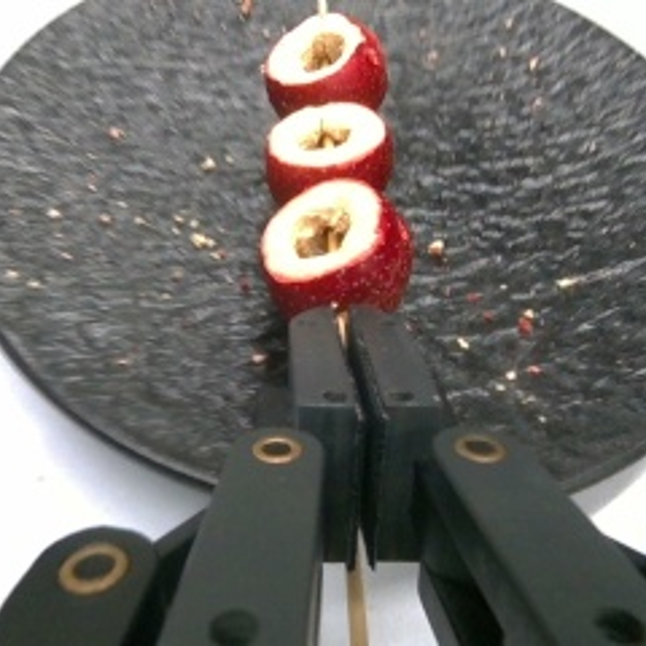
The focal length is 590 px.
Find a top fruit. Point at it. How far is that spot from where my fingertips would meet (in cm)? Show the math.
Where the fingertips would meet: at (330, 362), depth ~ 11.4 cm
Top fruit: at (324, 68), depth ~ 13.8 cm
Ahead = object depth - fingertip depth = 13.8 - 11.4 = 2.4 cm
Right of the fingertips ~ 0.1 cm
Down from the fingertips ~ -6.8 cm
Straight-line distance = sqrt(ahead**2 + right**2 + down**2) = sqrt(2.4**2 + 0.1**2 + (-6.8)**2) = 7.2 cm
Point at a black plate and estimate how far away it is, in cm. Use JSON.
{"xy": [566, 181], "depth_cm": 16.9}
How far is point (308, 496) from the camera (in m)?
0.06
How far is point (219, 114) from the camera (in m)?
0.18
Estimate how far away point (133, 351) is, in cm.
12.7
